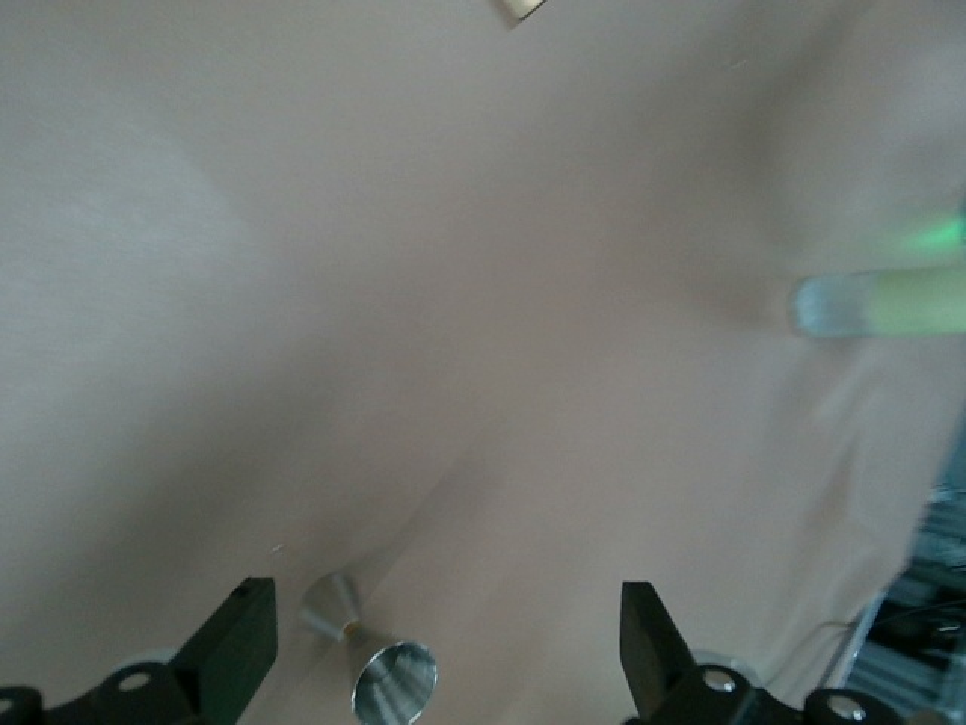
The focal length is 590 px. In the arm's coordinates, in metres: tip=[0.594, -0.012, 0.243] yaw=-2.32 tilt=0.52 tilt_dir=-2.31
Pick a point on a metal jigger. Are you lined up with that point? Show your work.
Metal jigger: at (411, 671)
Going straight down, the gripper lands at: (280, 440)
Offset right in the picture ≈ 0.048 m
Offset up in the picture ≈ -0.125 m
Picture right, in the arm's axes = (cos(yaw), sin(yaw)) = (cos(-2.32), sin(-2.32)) = (-0.681, -0.732)
Picture up, in the arm's axes = (-sin(yaw), cos(yaw)) = (0.732, -0.681)
Move = offset right × picture right + offset up × picture up = 0.048 × (-0.681, -0.732) + (-0.125) × (0.732, -0.681) = (-0.124, 0.050) m
Target = tip + move = (0.594, -0.012) + (-0.124, 0.050) = (0.470, 0.038) m
Distance to move = √((-0.124)² + 0.050²) = 0.134 m
Lined up (within 0.02 m)? 0.134 ≥ 0.02, so no
